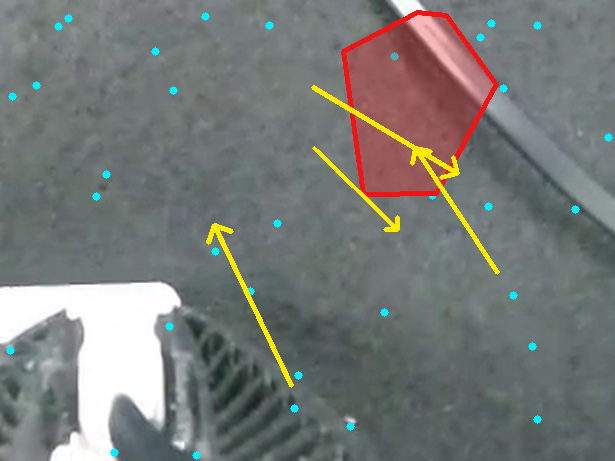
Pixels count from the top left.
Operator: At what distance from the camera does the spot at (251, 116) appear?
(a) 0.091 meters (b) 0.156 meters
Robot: b
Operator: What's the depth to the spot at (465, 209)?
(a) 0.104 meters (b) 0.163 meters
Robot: b
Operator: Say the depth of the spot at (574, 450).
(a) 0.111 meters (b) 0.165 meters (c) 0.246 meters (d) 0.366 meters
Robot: b
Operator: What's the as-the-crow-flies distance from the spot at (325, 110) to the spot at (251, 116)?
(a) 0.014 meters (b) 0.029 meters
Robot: a
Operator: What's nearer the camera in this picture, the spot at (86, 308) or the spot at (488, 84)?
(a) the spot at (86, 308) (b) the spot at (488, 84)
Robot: a
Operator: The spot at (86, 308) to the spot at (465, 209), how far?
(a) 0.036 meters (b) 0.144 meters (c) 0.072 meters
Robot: c
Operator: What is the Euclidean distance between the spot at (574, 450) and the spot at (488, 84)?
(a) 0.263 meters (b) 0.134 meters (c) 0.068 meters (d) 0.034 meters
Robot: c
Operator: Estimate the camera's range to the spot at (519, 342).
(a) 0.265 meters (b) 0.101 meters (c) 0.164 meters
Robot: c
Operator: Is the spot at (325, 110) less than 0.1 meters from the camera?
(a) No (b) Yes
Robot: a
